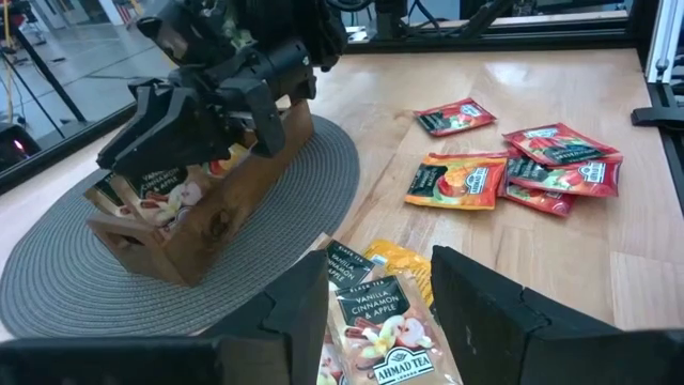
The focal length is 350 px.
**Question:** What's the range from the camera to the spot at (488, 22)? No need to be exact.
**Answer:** About 53 cm

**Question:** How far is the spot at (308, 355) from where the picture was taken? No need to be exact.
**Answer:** About 8 cm

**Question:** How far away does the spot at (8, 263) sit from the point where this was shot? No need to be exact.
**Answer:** About 35 cm

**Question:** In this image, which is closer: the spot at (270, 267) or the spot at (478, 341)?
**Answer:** The spot at (478, 341)

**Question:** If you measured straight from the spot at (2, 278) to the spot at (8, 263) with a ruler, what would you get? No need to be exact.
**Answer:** About 2 cm

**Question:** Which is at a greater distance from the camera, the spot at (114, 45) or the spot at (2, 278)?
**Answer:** The spot at (114, 45)

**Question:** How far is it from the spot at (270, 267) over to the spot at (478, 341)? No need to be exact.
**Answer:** About 22 cm

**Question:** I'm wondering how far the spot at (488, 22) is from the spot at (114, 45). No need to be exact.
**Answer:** About 484 cm

